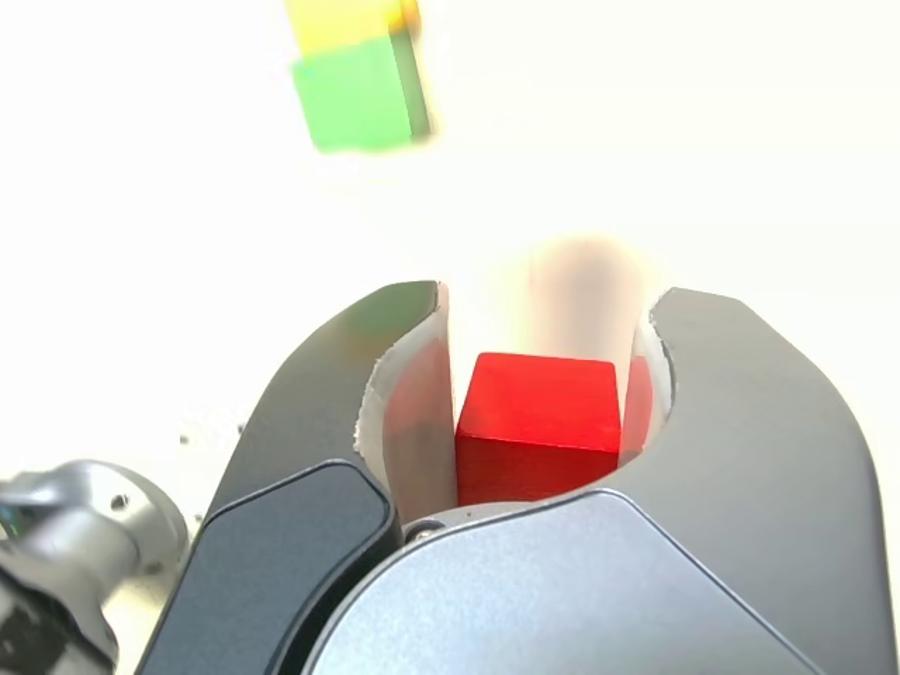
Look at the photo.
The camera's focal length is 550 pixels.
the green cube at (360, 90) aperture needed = 0.05 m
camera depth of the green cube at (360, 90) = 0.20 m
